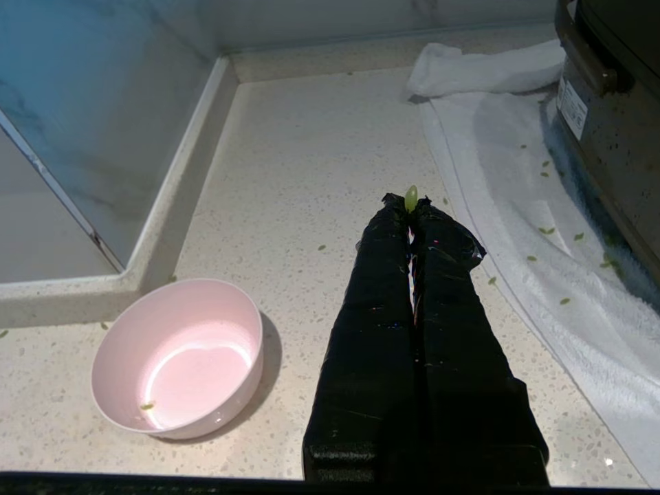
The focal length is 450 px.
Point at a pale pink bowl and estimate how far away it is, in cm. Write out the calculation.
Pixel: (177, 365)
Edge pixels: (177, 282), (177, 438)
Apparent span = 438 - 282 = 156 px
Actual span ≈ 11.7 cm
Depth = focal length · actual span / apparent span = 450 · 11.7 / 156 = 33.8 cm
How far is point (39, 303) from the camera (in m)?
0.37
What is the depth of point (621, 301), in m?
0.34
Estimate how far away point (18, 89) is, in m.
0.27
